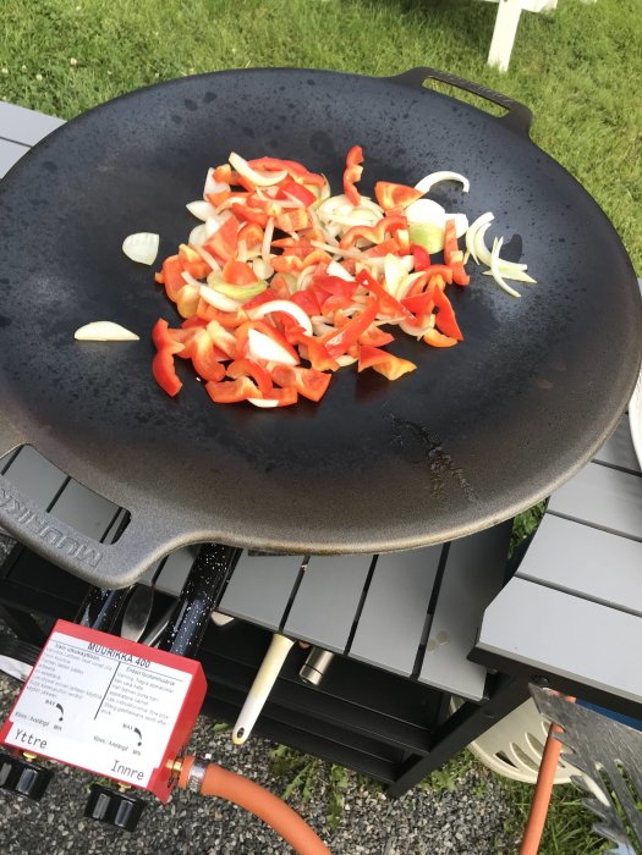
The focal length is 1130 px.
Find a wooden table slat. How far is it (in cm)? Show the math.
Pixel: (464, 611)
Edge pixels: (444, 690), (487, 529)
Span in pixels = sqrt((487 - 444)^2 + (690 - 529)^2) = 167 px
Actual span ≈ 16.2 cm
Distance from the camera = focal length * actual span / span in pixels = 1130 * 16.2 / 167 = 109.6 cm
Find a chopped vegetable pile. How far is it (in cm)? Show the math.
Pixel: (311, 281)
Edge pixels: (157, 325), (498, 241)
Span in pixels = sqrt((498 - 157)^2 + (325 - 241)^2) = 351 px
Actual span ≈ 31.9 cm
Distance from the camera = focal length * actual span / span in pixels = 1130 * 31.9 / 351 = 102.7 cm
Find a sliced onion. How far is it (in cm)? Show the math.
Pixel: (104, 332)
Edge pixels: (75, 332), (138, 336)
Span in pixels = sqrt((138 - 75)^2 + (336 - 332)^2) = 63 px
Actual span ≈ 5.4 cm
Distance from the camera = focal length * actual span / span in pixels = 1130 * 5.4 / 63 = 96.9 cm
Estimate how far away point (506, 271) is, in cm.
106.1
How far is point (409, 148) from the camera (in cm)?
117.6
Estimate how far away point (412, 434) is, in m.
0.944
